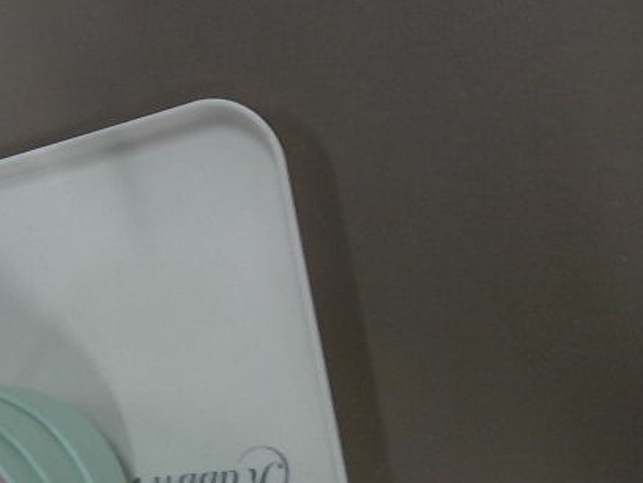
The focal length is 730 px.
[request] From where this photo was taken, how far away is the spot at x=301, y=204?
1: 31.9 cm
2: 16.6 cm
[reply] 1
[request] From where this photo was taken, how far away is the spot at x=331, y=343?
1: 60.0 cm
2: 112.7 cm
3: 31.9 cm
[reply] 3
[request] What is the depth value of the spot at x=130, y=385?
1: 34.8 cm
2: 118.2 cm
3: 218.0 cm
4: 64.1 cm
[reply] 1
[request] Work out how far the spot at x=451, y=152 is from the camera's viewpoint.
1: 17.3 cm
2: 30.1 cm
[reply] 2
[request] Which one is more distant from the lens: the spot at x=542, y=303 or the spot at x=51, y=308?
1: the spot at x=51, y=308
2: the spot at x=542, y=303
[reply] 1
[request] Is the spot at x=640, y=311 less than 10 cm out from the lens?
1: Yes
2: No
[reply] 2
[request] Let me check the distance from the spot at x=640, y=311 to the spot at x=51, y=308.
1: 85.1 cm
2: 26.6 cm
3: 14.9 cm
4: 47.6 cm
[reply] 2
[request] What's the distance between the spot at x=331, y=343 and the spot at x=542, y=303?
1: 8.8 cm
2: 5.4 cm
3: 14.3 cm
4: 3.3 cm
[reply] 1
